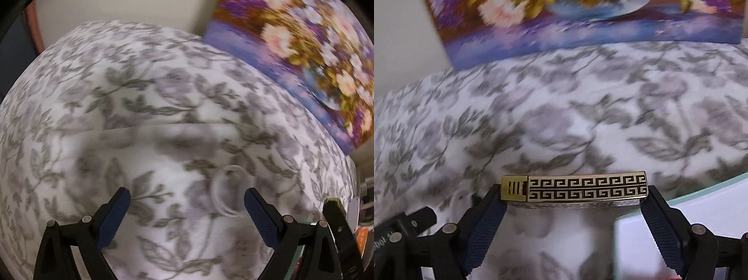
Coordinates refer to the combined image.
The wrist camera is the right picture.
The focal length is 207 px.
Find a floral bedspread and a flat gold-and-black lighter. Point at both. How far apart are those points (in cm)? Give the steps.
Floral bedspread: pixel (533, 123), depth ≈ 23.7 cm
Flat gold-and-black lighter: pixel (574, 189), depth ≈ 10.8 cm
Difference across the image ≈ 6.1 cm
Depth difference = 23.7 - 10.8 = 12.9 cm
Straight-line distance = √(difference across the image² + depth difference²) = √(6.1² + 12.9²) = 14.3 cm
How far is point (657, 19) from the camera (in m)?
0.28
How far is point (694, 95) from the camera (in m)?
0.23
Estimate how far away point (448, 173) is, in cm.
22.6
